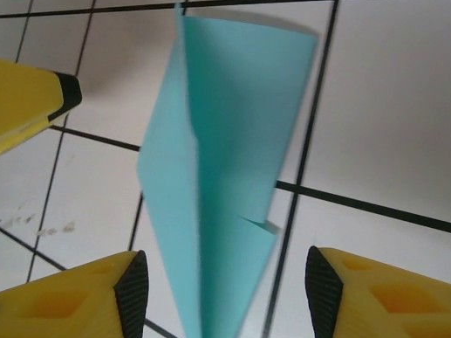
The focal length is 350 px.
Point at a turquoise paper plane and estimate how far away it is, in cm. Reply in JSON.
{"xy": [218, 133], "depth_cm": 19.9}
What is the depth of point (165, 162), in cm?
21.7
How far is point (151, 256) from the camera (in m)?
0.21
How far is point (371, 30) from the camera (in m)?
0.16
